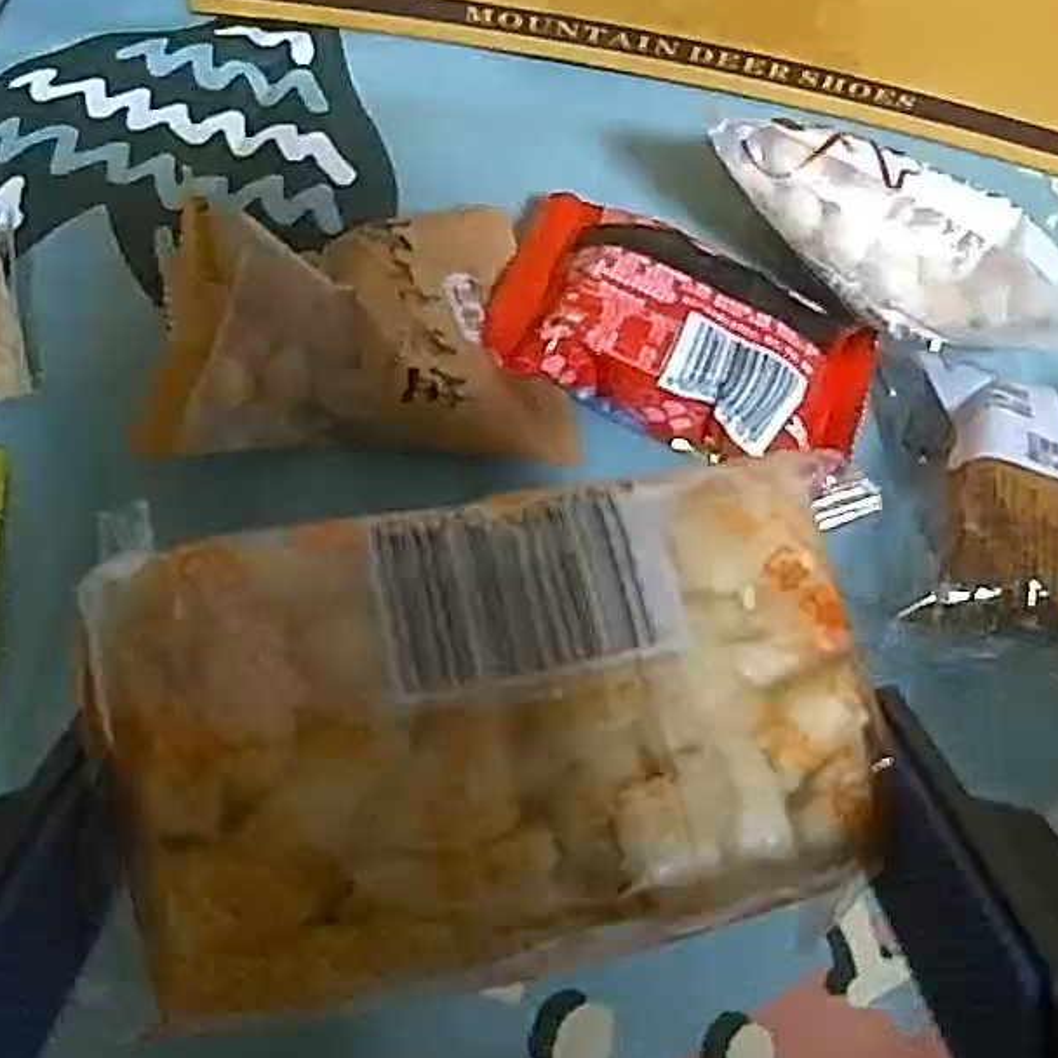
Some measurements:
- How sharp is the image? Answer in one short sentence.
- The image is somewhat blurry, and fine print is hard to read.
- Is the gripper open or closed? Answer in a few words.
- Partly open, gripping a packet
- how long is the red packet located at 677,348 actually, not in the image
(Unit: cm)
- Approx. 8.7 cm
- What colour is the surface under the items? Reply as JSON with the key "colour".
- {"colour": "blue"}
